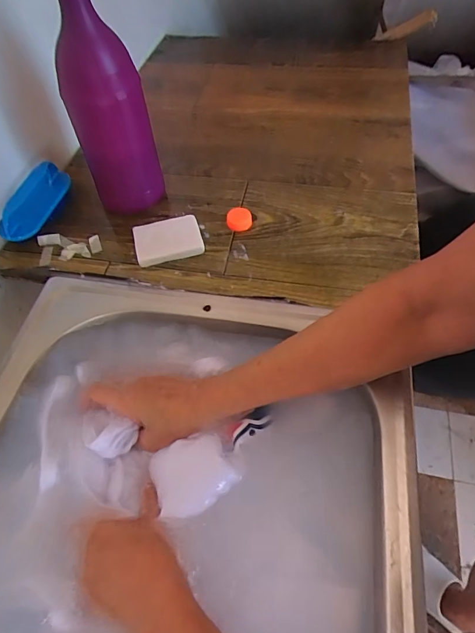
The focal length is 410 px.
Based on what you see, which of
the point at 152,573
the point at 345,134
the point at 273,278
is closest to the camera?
the point at 152,573

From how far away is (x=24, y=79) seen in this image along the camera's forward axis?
0.514 m

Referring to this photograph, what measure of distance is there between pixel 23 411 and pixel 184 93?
0.589 meters

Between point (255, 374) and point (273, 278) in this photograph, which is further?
point (273, 278)

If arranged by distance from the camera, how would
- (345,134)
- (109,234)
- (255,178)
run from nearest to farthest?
(109,234) → (255,178) → (345,134)

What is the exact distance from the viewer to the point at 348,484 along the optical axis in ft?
1.189

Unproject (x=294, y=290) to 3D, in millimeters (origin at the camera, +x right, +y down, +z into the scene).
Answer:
(63, -29, 460)

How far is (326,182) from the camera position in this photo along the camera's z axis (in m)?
0.566

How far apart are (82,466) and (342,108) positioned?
0.642 meters

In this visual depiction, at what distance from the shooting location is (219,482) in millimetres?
363

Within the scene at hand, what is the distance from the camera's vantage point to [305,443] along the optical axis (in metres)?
0.383

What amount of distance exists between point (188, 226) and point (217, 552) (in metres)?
0.346

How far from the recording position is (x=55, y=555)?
33.7cm

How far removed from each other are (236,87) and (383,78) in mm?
256

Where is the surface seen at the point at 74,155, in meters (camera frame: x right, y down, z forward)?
(-0.244, -0.241, 0.610)

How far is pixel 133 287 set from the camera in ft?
1.531

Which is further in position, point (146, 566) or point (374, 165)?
point (374, 165)

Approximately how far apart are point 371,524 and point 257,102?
2.099ft

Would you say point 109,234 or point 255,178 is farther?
point 255,178

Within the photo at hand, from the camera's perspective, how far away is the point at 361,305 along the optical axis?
34.3cm

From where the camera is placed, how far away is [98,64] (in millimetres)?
405

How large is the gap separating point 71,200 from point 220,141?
24.1 centimetres

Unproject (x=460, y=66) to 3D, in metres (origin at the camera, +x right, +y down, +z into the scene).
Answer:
(0.640, -0.720, 1.188)
